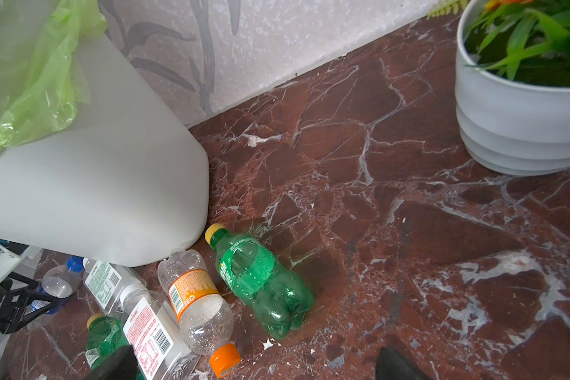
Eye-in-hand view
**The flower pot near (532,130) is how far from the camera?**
I'd estimate 16.4 cm.

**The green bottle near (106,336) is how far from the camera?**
I'd estimate 37.3 cm.

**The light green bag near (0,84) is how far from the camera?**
I'd estimate 16.9 cm.

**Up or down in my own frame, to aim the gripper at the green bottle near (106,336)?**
Go down.

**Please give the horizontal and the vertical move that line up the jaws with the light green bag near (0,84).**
You'd go 17.2 cm left and 8.9 cm up.

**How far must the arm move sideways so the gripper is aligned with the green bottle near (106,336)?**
It comes to 22.0 cm left.

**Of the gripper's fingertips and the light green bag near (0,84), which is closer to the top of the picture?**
The light green bag near (0,84) is closer to the top edge than the gripper's fingertips.

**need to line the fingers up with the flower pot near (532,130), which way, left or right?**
For the flower pot near (532,130), it's right.

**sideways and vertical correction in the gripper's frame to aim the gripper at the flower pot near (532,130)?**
Move 19.1 cm right and 6.4 cm up.

